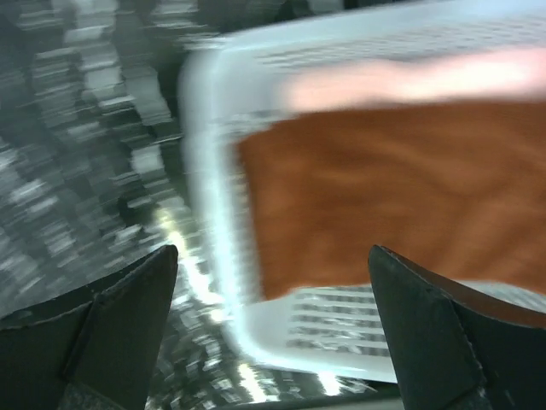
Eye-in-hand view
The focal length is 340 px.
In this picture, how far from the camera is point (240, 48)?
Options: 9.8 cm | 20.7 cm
20.7 cm
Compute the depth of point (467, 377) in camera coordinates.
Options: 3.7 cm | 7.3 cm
7.3 cm
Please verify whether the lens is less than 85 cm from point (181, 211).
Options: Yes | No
Yes
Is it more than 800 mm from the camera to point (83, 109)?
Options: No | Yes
No
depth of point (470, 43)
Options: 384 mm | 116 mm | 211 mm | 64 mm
211 mm
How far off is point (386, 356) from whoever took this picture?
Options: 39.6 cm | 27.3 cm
27.3 cm
